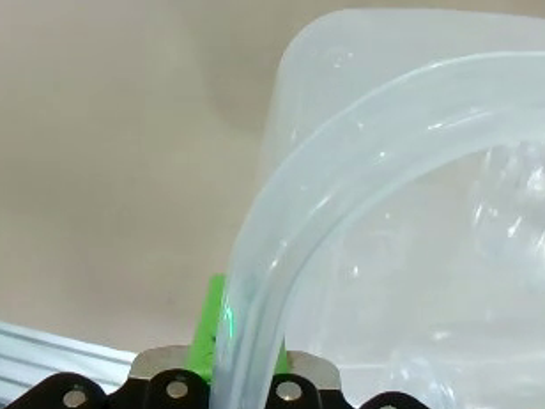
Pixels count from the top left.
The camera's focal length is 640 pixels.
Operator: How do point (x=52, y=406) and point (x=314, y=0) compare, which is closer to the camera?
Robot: Point (x=52, y=406)
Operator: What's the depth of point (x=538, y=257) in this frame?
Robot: 28.4 cm
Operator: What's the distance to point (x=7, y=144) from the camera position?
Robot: 30.0 cm
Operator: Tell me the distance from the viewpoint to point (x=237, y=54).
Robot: 29.0 cm
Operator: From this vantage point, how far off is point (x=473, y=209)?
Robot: 27.6 cm
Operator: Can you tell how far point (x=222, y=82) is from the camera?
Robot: 29.6 cm
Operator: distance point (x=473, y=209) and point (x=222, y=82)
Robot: 12.9 cm
